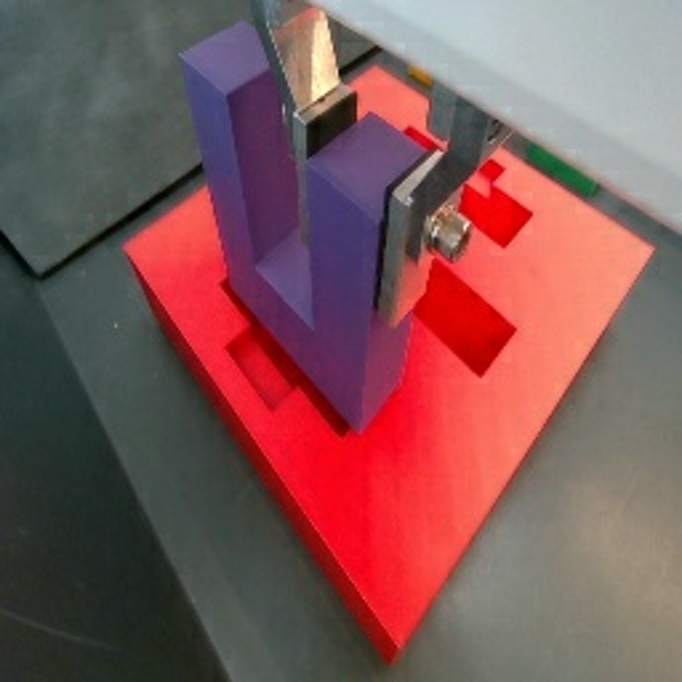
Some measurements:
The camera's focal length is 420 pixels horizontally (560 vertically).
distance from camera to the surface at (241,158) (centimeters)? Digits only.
16.8
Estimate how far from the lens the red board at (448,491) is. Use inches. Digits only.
7.2
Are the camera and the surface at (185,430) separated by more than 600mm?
no
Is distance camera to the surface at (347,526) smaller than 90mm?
no
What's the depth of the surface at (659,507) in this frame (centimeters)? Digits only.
23.0
